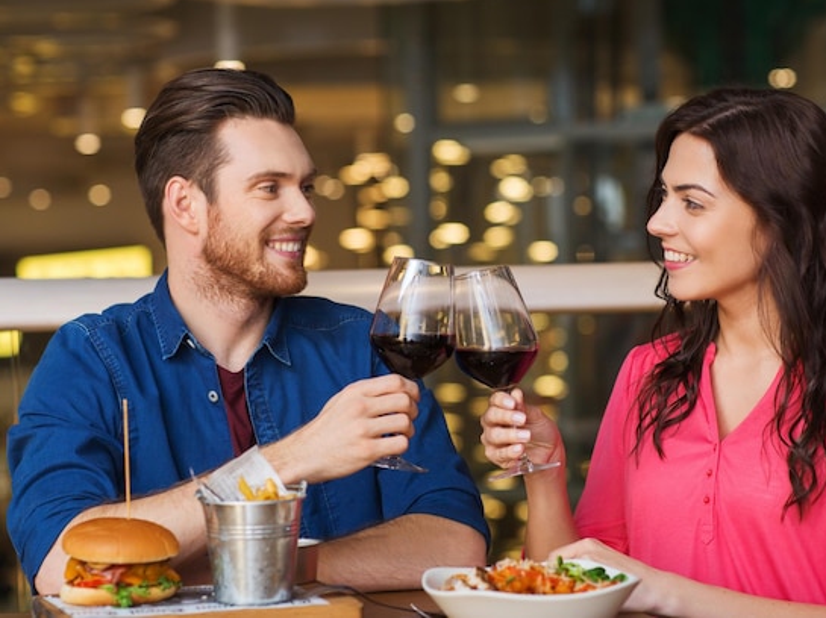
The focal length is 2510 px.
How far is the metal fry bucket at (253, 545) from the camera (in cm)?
227.3
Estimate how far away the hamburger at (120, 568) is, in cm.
230.0
